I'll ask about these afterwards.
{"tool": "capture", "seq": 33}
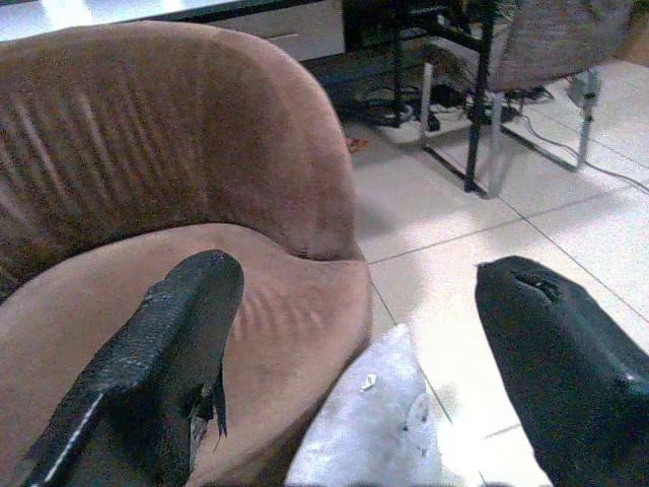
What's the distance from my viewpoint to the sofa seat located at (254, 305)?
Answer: It's about 62 centimetres away.
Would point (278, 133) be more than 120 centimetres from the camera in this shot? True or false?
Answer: false
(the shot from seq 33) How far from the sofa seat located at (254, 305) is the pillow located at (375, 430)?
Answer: It comes to 25 centimetres.
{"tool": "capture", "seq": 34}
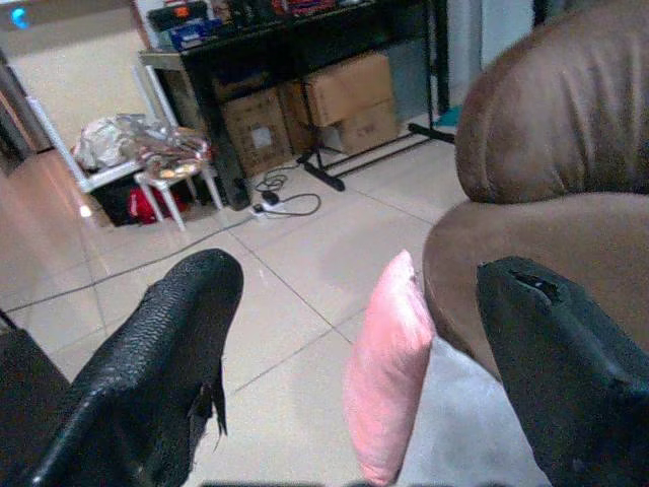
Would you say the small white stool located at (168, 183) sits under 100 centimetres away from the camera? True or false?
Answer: false
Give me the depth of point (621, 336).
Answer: It's about 7 centimetres away.
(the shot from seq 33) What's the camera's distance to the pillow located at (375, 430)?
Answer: Looks like 48 centimetres.
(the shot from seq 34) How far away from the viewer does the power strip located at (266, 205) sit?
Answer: Looks like 179 centimetres.
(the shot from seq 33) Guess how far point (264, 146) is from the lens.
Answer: I'd estimate 66 centimetres.
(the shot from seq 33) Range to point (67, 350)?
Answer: It's 59 centimetres away.
